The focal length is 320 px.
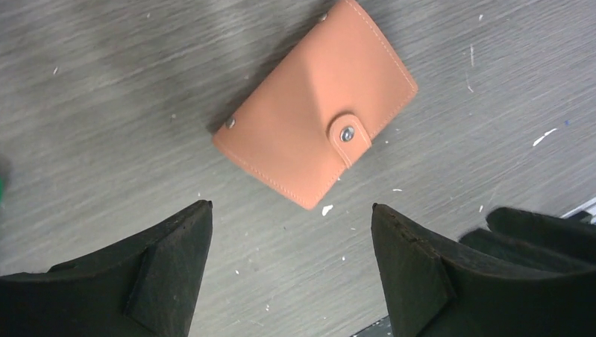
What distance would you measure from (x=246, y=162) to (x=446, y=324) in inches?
5.02

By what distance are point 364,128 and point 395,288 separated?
0.338 ft

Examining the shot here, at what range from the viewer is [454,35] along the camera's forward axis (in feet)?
0.703

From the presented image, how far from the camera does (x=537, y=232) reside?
153 millimetres

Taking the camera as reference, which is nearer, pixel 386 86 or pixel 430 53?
pixel 386 86

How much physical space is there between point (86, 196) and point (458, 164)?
10.97 inches

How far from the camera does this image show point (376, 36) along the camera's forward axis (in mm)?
169

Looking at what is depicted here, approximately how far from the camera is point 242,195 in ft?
0.699

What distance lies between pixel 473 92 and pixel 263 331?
0.884ft

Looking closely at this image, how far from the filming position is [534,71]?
261mm

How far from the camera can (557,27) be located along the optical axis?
24.6 centimetres

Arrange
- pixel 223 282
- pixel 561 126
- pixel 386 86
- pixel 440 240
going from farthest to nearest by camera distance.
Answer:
pixel 561 126 → pixel 223 282 → pixel 386 86 → pixel 440 240

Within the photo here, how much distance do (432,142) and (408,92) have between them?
0.252 feet

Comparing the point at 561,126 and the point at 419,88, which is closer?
the point at 419,88

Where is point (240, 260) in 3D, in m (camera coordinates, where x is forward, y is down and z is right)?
(0.241, 0.069, -0.043)

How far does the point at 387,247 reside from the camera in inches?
4.78

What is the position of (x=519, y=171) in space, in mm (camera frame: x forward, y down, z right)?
(323, 3, 223)

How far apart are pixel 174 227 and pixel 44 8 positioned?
0.110m

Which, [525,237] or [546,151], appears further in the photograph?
[546,151]

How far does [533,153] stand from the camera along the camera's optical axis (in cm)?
31.8

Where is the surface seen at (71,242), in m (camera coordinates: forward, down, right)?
(0.185, 0.043, -0.132)

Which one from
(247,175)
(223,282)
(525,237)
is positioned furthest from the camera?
(223,282)

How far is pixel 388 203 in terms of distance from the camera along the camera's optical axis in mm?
272
